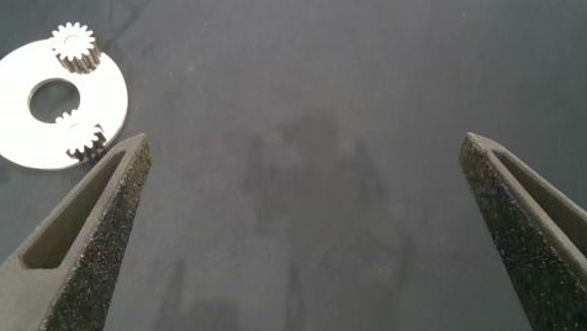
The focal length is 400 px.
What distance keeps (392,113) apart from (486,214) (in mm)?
345

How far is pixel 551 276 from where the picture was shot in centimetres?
8.6

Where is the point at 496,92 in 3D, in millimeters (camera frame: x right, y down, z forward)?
(235, -86, 480)

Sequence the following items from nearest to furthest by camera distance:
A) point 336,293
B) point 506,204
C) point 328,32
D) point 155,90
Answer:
point 506,204
point 336,293
point 155,90
point 328,32

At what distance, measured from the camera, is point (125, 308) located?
1.123 feet

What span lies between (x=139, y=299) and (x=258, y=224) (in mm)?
126

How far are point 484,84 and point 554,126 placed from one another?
0.308ft

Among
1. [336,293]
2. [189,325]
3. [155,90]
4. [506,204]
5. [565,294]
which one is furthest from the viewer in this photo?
[155,90]

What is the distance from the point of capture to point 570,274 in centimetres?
8.0

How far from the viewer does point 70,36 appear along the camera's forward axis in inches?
14.51

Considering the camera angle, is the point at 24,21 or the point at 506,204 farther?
the point at 24,21

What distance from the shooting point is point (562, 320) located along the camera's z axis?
8.3cm

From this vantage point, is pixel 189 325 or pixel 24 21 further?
pixel 24 21

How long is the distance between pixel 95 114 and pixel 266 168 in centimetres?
17.7

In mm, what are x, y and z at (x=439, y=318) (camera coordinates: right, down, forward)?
(139, 146, 391)

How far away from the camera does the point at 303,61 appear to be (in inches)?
17.56

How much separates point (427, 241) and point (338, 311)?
11.6cm

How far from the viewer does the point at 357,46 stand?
0.46 meters

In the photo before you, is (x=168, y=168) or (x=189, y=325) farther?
(x=168, y=168)

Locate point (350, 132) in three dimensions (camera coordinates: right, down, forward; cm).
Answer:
(6.0, -3.5, 43.1)

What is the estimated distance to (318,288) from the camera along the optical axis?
378 millimetres

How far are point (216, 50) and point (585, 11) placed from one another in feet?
1.58

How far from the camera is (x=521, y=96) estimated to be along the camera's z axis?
484mm
